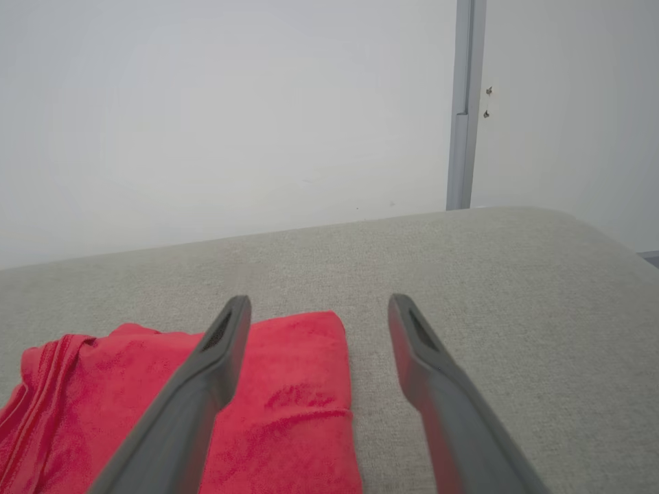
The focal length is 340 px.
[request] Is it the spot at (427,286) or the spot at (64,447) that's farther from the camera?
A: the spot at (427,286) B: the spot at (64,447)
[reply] A
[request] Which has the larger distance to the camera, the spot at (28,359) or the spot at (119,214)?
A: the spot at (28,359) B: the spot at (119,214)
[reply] B
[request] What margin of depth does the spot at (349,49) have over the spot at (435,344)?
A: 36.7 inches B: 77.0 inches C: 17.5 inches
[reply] C
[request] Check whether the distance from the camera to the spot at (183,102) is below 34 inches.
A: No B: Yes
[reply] B
